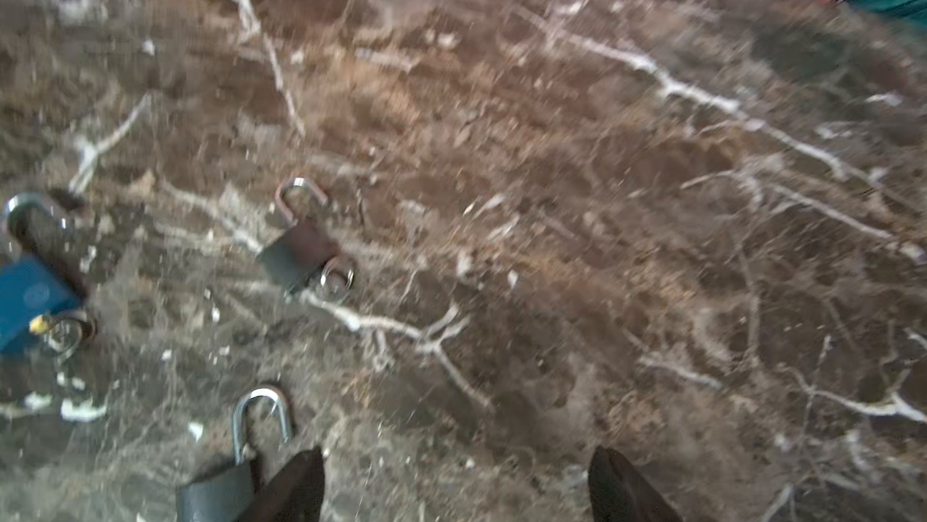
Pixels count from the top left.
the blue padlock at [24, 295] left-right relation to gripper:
Left.
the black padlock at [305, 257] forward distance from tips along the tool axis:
12.8 cm.
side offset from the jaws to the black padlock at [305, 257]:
Left 8.0 cm.
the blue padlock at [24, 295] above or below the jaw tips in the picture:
Above.
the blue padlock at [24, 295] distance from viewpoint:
19.3 cm.
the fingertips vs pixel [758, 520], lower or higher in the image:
Higher.
